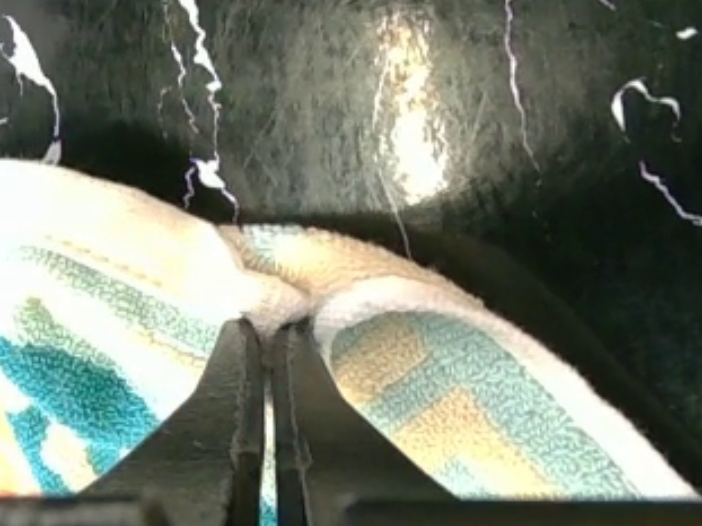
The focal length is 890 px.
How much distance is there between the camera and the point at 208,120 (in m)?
0.15

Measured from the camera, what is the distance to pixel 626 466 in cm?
13.4

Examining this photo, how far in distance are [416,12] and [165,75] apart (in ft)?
0.16

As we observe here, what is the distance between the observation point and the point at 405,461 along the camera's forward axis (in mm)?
92

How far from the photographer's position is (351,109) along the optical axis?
0.452 ft

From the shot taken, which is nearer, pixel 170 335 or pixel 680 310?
pixel 680 310

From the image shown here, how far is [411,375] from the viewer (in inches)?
5.80

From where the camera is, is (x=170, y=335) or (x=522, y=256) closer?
(x=522, y=256)

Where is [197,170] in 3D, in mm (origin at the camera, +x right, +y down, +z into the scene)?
(-27, -16, 155)

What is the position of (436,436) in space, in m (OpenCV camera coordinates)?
(0.014, 0.029, 0.148)

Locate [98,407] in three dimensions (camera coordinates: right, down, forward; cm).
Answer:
(-5.0, 2.9, 17.3)

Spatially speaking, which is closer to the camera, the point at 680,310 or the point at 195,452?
the point at 195,452

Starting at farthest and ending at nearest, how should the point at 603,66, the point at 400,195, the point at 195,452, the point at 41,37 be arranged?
the point at 41,37
the point at 400,195
the point at 603,66
the point at 195,452

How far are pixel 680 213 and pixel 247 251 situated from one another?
0.223 ft

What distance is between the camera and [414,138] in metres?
0.14

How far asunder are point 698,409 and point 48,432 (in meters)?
0.12

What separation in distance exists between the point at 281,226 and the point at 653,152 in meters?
0.06

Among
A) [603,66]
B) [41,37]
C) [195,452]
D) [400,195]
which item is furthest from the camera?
[41,37]

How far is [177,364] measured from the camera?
0.16 meters

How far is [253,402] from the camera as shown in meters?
0.11

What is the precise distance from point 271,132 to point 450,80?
0.107 feet

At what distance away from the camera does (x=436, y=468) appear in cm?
14.9

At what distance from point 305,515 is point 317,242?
0.08m
